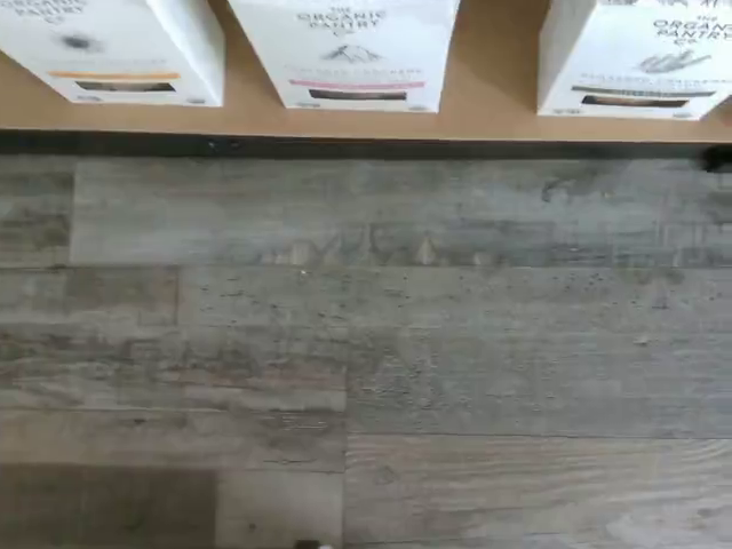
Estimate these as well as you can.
| the spot at (651, 53) camera range | 403mm |
| camera range to the spot at (193, 376) | 593mm |
| additional distance the spot at (554, 252) beyond the spot at (140, 90) | 79mm |
| the spot at (239, 73) distance from lens | 544mm |
| depth to the spot at (507, 446) | 575mm |
| the spot at (114, 499) distance from lens | 586mm |
